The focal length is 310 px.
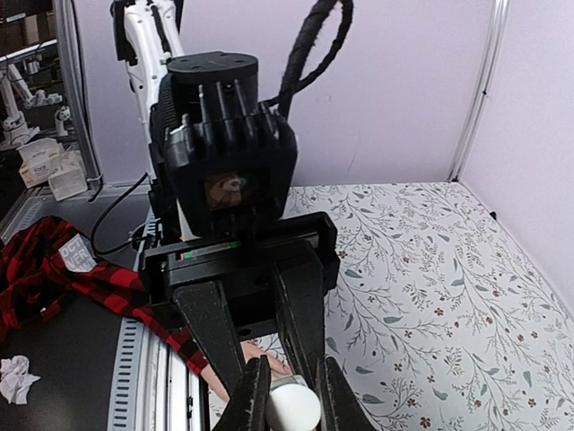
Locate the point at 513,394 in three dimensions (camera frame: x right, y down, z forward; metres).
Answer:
(0.350, 0.280, 0.326)

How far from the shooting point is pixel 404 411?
1.080 feet

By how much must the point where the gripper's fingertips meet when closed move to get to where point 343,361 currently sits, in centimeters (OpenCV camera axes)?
(7.8, 15.6, 30.0)

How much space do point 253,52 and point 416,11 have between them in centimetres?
39.5

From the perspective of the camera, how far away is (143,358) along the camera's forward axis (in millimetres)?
367

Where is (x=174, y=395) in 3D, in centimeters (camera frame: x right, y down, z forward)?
(-14.9, 23.8, 33.3)

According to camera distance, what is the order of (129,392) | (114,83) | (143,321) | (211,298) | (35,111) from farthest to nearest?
(35,111) → (114,83) → (143,321) → (129,392) → (211,298)

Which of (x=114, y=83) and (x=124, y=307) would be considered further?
(x=114, y=83)

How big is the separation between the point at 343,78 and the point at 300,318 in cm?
65.2

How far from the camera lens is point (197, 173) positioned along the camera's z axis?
75 mm

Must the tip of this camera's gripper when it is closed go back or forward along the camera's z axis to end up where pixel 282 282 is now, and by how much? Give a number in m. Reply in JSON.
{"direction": "forward", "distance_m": 0.032}

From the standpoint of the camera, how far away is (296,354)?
0.376ft

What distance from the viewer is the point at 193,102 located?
0.525 ft

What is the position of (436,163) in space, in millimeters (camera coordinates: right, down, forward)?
(450, -151, 847)

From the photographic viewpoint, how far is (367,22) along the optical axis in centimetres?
57.3

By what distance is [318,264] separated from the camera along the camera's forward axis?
0.434ft

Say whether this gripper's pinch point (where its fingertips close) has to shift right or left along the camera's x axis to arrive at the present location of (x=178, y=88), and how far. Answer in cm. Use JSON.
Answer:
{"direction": "left", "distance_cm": 6.3}

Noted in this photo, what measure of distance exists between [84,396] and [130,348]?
0.103 meters

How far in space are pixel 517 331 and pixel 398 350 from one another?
25.1 centimetres

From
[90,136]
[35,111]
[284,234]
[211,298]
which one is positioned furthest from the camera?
[35,111]

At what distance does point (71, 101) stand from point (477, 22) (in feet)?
3.301

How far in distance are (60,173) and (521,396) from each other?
104.8cm

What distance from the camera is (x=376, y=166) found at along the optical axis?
820 mm

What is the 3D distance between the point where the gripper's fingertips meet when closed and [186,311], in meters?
0.050

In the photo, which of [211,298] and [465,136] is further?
[465,136]

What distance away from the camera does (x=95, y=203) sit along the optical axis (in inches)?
25.22

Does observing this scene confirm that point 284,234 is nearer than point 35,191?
Yes
